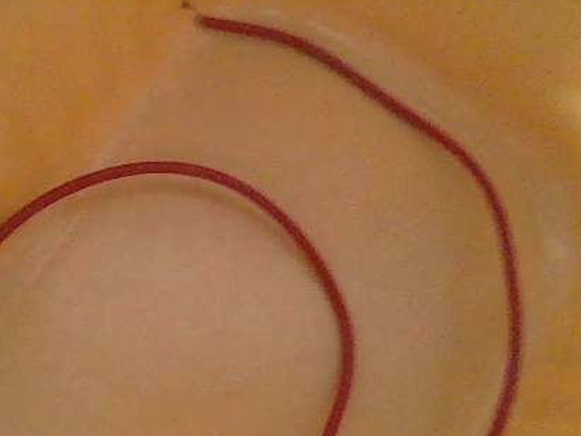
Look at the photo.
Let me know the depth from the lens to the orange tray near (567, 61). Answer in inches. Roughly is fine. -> About 6 inches.
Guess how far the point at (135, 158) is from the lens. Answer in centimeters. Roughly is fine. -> About 15 centimeters.
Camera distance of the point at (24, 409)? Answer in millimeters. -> About 129 millimeters.
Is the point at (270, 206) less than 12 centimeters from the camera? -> Nope.
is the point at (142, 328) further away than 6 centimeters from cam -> Yep.
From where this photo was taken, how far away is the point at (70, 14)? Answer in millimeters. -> About 116 millimeters.
